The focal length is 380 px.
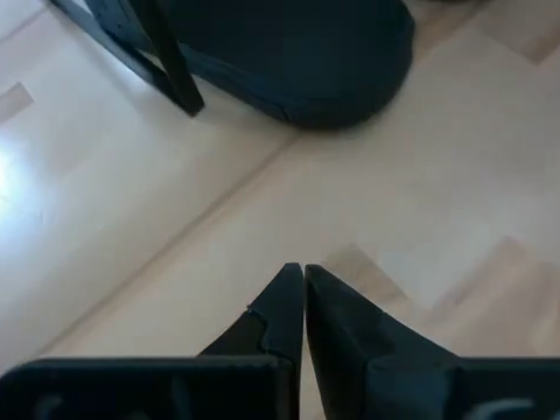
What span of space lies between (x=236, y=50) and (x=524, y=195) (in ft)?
0.52

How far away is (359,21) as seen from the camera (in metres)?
0.20

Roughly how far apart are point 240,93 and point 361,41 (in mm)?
66

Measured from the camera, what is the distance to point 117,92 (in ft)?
0.73

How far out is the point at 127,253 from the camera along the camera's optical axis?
0.18 meters

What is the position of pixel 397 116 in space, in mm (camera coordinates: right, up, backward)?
(58, 47, -190)

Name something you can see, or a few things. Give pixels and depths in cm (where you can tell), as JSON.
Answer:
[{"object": "shelf leg", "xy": [167, 58], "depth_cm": 17.6}, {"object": "black slide", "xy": [288, 58]}]

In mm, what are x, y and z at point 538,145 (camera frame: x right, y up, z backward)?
(117, 29, -174)

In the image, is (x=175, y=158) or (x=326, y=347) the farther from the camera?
(x=175, y=158)

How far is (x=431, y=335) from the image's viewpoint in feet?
0.50

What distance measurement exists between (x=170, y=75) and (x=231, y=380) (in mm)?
175

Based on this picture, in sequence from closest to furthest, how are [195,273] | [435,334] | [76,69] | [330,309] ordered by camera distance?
[330,309]
[435,334]
[195,273]
[76,69]

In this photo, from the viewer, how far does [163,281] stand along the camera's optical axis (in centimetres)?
17.6

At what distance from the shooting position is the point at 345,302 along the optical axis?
80 mm

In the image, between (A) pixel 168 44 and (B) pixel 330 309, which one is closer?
(B) pixel 330 309

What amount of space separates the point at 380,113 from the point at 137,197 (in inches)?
5.20

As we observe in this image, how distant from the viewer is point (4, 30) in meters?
0.26

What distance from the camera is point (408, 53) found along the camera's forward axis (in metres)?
0.19
